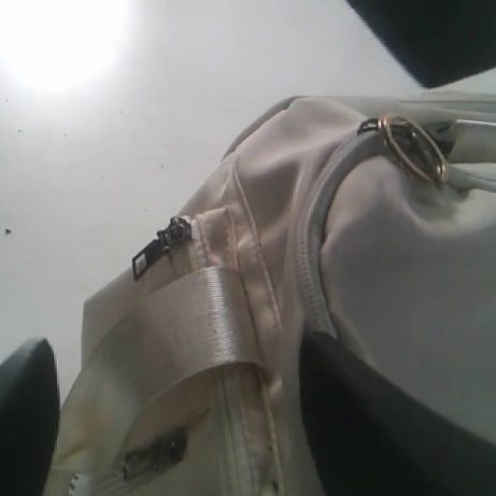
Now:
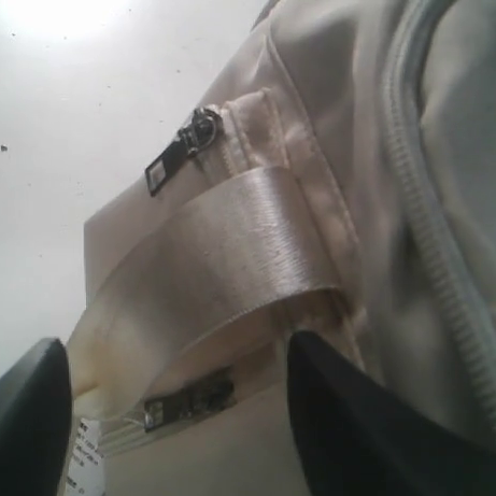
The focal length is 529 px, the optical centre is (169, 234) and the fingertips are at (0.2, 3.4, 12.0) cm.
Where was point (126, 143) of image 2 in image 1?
[115, 229]
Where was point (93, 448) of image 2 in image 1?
out of view
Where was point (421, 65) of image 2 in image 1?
[326, 212]
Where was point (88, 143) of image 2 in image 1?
[83, 228]
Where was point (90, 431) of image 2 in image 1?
[79, 490]
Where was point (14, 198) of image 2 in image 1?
[16, 276]
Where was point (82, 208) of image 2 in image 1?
[76, 285]
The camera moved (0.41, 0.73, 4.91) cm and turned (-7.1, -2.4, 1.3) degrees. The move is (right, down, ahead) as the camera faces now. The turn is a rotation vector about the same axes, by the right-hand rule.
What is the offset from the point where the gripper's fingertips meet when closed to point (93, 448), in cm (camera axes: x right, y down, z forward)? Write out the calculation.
In image 1: out of view, so can't triangulate
Depth by eye ~ 25.3 cm
Right of the camera = (x - centre x) * depth / focal length = (93 - 169) * 25.3 / 529 = -3.6 cm
Down from the camera = (y - centre y) * depth / focal length = (448 - 234) * 25.3 / 529 = 10.2 cm
From the fingertips = (right, down, depth) - fingertips = (-3.6, 10.2, 25.3) - (0.2, 3.4, 12.0) = (-3.8, 6.8, 13.3) cm
Between the fingers? no
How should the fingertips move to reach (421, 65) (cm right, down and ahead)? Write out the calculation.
In image 1: (326, 212)
Lens distortion: small
With the camera's turn undone = (326, 212) rotated by (7.1, 2.4, -1.3) degrees = (351, 141)
Shift in y = 141 - 65 = 76 px
Pixels from centre = 141 - 234 = -93 px
Depth = (focal length * move down - pixels from centre * move ahead) / shift = (529 * 0.73 - (-93) * 4.91) / 76 = (386.17 - (-456.63)) / 76 = 842.8 / 76 = 11.1 cm
Right of the camera = (x - centre x) * depth / focal length = (421 - 169) * 11.1 / 529 = 5.3 cm
Down from the camera = (y - centre y) * depth / focal length = (65 - 234) * 11.1 / 529 = -3.5 cm
From the fingertips = (right, down, depth) - fingertips = (5.3, -3.5, 11.1) - (0.2, 3.4, 12.0) = (5.1, -6.9, -0.9) cm
Between the fingers? no
